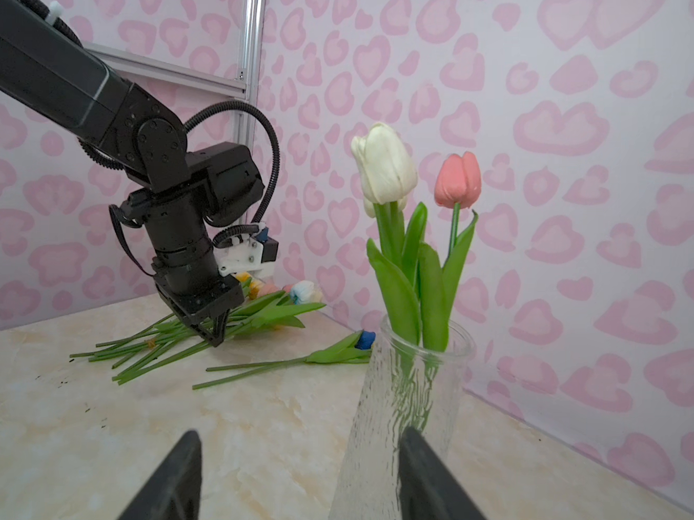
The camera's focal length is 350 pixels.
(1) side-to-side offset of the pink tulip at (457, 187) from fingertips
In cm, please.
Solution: Right 13.1 cm
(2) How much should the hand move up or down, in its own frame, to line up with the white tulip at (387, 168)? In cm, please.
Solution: Up 3.3 cm
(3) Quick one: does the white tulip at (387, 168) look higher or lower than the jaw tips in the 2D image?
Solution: Higher
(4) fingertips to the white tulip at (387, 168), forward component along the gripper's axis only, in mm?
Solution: About 144 mm
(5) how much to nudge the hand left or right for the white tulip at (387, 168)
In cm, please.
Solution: Right 5.5 cm
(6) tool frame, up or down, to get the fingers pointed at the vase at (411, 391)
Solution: Down
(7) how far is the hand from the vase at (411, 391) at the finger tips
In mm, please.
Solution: About 170 mm
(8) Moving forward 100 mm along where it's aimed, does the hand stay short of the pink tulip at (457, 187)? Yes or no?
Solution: Yes
